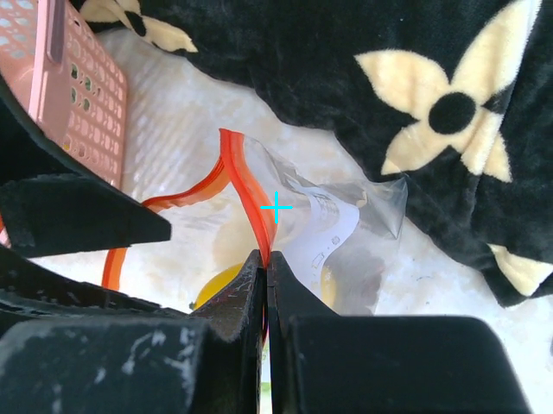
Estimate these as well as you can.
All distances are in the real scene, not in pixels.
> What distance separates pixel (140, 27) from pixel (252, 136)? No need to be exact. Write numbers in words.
Eighteen centimetres
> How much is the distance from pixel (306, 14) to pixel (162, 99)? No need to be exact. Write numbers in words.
Twenty-three centimetres
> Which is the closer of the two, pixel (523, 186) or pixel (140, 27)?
Pixel (523, 186)
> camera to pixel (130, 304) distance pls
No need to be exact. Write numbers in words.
Twelve centimetres
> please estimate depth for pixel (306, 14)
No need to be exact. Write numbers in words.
Twenty-six centimetres
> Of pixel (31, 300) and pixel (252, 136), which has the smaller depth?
Pixel (31, 300)
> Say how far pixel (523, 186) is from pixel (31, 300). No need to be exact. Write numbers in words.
Thirty-one centimetres
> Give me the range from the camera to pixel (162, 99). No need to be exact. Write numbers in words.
Forty-two centimetres
